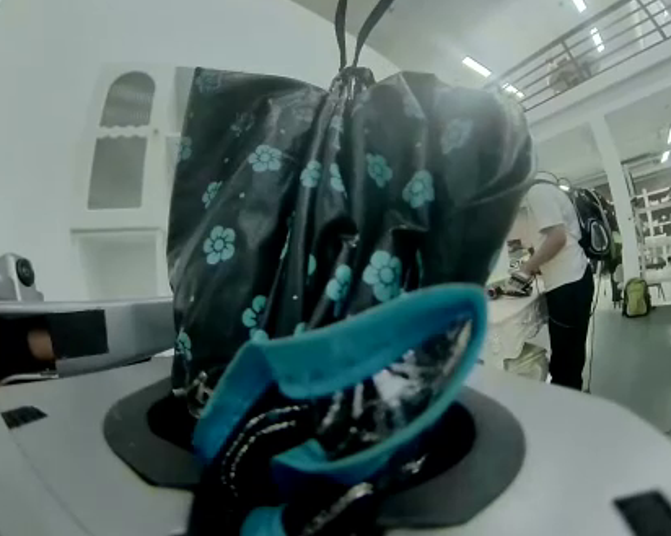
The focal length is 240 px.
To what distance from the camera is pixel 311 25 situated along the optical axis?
1.115m

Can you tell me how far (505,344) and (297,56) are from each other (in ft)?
6.067

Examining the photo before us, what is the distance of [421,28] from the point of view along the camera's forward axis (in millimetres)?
3227

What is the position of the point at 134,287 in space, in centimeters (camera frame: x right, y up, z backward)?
(-62.1, -8.3, -63.2)

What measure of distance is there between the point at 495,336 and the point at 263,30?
1.966 m

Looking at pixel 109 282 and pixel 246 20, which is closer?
pixel 109 282

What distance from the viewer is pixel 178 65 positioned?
0.643 m

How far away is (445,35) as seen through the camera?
10.317 ft

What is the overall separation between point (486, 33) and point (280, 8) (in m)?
4.209

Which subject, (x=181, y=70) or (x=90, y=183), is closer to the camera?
(x=90, y=183)

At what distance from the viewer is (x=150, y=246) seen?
25.50 inches

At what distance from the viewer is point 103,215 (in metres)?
0.542

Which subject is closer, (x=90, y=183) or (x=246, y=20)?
(x=90, y=183)

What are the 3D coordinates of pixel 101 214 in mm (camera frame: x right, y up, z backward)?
(-698, 136, -539)

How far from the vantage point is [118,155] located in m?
0.552

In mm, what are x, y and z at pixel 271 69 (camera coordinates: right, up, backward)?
(-287, 922, -894)

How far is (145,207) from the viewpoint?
0.608 meters

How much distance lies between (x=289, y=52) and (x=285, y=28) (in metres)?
0.245

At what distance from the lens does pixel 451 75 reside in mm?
3742

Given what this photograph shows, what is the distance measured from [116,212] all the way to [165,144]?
0.277 meters

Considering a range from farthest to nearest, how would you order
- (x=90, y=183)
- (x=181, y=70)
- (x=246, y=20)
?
(x=246, y=20) → (x=181, y=70) → (x=90, y=183)

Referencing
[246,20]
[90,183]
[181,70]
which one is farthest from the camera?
[246,20]

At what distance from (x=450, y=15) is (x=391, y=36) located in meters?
1.238
